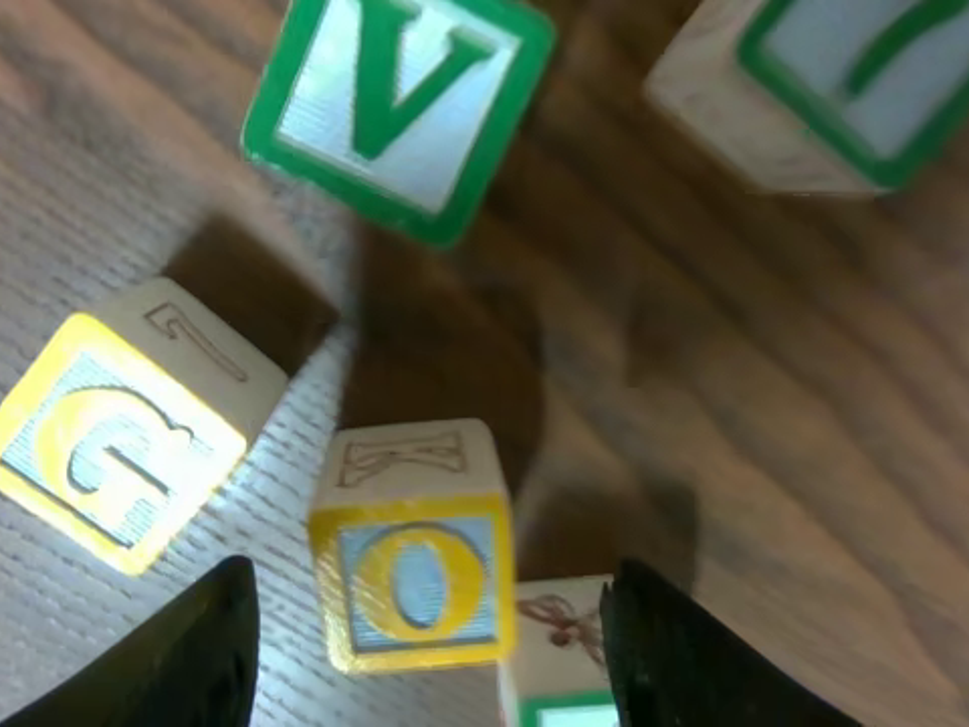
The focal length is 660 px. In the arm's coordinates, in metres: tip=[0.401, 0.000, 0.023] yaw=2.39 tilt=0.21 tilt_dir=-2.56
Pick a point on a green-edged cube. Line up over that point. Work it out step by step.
Green-edged cube: at (564, 667)
Going straight down, the gripper lands at: (418, 584)
Gap right in the picture ~ 0.027 m
Gap up in the picture ~ -0.024 m
Picture right, in the arm's axes = (cos(yaw), sin(yaw)) = (cos(2.39), sin(2.39)) = (-0.731, 0.683)
Picture up, in the arm's axes = (-sin(yaw), cos(yaw)) = (-0.683, -0.731)
Move = gap right * picture right + gap up * picture up = 0.027 * (-0.731, 0.683) + (-0.024) * (-0.683, -0.731) = (-0.003, 0.036) m
Target = tip + move = (0.401, 0.000) + (-0.003, 0.036) = (0.398, 0.036) m
Length of the move = sqrt((-0.003)**2 + 0.036**2) = 0.036 m
Lined up already (within 0.02 m)? 0.036 >= 0.02, so no
